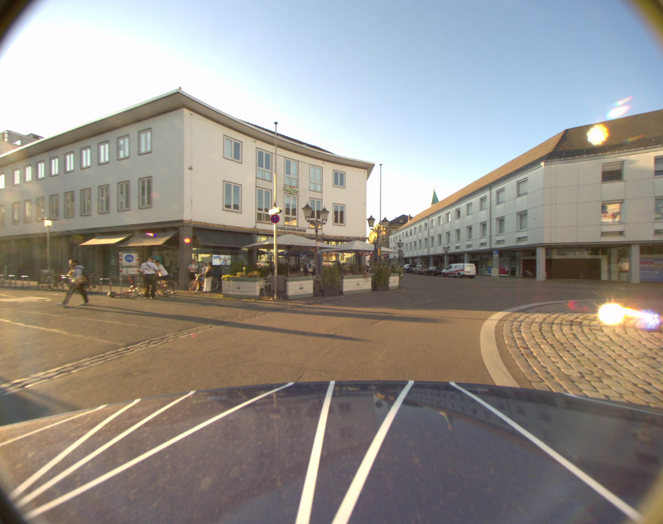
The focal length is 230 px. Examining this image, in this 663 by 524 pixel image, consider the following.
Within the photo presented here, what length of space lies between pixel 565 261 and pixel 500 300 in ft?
74.5

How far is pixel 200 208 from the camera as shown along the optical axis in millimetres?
14484

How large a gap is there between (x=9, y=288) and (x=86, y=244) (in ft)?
21.0

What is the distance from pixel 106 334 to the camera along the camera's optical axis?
18.2 feet

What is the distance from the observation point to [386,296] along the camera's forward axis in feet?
39.3

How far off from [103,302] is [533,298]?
19.6 metres

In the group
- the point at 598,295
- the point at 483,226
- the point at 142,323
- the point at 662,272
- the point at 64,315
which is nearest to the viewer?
the point at 142,323

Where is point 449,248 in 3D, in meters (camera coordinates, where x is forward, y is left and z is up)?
(33.76, -16.91, 2.40)

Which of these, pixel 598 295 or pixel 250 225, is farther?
pixel 250 225

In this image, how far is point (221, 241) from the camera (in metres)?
15.0

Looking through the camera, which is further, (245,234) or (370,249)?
(245,234)

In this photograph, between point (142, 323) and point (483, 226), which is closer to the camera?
point (142, 323)

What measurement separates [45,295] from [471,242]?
42.6 metres

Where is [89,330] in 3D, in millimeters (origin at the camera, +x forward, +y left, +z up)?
(5898, 6150, -1667)

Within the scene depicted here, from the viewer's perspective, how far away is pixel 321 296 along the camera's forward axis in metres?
11.9

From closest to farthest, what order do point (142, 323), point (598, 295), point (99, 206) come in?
1. point (142, 323)
2. point (598, 295)
3. point (99, 206)

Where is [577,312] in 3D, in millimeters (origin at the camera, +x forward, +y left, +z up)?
(7349, -7735, -1522)

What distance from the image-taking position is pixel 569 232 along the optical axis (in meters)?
22.0

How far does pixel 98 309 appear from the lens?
8579 millimetres

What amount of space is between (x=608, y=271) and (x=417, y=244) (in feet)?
110

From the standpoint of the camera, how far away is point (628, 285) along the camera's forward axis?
62.5 ft

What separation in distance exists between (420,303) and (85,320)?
11.4 meters

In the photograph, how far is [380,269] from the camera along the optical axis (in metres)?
13.2
